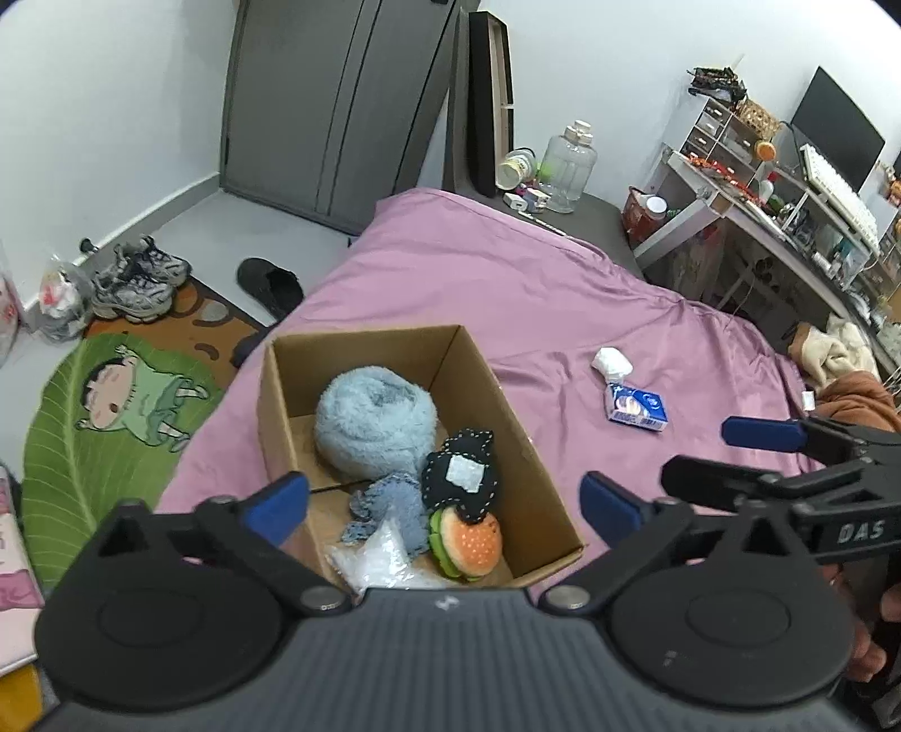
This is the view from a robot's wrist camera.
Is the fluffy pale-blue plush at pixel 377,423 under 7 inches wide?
Yes.

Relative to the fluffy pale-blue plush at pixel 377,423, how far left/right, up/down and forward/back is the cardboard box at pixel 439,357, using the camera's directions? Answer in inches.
1.6 inches right, then 1.8 inches up, then 3.1 inches forward.

